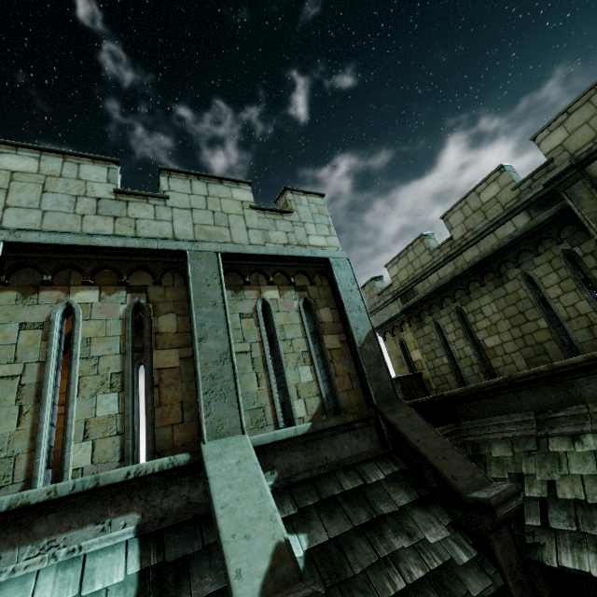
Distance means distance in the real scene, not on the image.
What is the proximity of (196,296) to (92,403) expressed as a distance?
2.16m

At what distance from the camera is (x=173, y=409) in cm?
455

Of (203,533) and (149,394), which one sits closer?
(203,533)

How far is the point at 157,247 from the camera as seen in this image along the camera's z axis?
17.7ft

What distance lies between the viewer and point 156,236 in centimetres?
555

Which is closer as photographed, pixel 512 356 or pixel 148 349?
pixel 148 349

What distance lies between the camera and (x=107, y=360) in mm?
4500

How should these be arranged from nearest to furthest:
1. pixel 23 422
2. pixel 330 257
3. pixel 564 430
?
pixel 23 422, pixel 564 430, pixel 330 257

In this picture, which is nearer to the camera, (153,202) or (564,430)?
(564,430)

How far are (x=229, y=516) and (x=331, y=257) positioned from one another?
17.4ft

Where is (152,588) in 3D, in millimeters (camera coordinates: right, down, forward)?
(-1559, 3093, 3188)

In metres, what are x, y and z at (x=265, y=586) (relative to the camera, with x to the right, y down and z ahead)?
(-0.32, 2.75, 2.86)

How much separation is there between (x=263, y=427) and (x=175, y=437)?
1.35 metres

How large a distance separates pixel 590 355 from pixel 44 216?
8.76m

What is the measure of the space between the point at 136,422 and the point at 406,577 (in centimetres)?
609

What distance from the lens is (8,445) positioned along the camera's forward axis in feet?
12.0

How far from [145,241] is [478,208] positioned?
9.05 m

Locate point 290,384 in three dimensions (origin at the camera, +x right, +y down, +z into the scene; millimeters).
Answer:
(-146, 1586, 5488)

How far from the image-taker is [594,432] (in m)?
4.21

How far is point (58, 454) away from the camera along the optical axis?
20.3 ft

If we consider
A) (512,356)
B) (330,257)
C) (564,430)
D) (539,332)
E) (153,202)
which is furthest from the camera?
(512,356)

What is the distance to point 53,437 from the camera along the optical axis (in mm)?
4027

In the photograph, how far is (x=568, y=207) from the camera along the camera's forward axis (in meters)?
7.09
